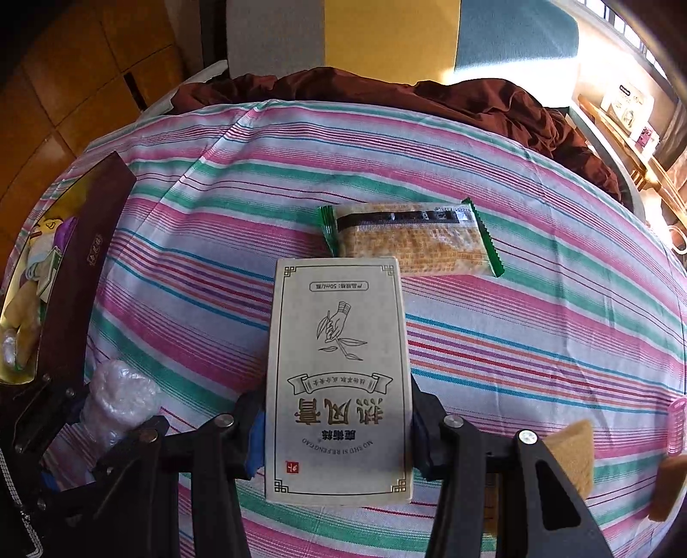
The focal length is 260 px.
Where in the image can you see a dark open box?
[81, 266]

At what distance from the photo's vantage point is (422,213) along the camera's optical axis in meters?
0.151

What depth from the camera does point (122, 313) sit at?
6.32 inches

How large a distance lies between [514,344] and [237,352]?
0.167 m

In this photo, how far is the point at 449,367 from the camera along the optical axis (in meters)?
0.134

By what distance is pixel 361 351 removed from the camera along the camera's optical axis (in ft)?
0.297

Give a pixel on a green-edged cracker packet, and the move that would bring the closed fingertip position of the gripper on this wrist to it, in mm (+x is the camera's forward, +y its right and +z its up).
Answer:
[409,244], offset (15, 40, 67)

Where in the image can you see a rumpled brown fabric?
(429,99)

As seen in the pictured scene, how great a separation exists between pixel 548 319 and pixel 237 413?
19.3cm

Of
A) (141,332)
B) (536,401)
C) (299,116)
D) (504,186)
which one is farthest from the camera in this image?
(299,116)

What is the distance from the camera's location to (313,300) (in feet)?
0.325

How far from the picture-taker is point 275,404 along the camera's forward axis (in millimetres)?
84

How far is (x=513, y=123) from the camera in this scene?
297 mm

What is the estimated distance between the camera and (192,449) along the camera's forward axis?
6.3 cm

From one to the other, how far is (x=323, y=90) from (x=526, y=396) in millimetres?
378

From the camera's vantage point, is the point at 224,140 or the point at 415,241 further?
the point at 224,140

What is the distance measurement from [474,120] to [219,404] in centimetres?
38.2

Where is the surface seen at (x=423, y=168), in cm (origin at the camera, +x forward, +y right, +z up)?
(19.8, 7.3, 11.2)

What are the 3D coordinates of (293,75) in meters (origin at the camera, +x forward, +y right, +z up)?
(0.268, -0.063, 0.316)

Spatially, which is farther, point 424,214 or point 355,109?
point 355,109
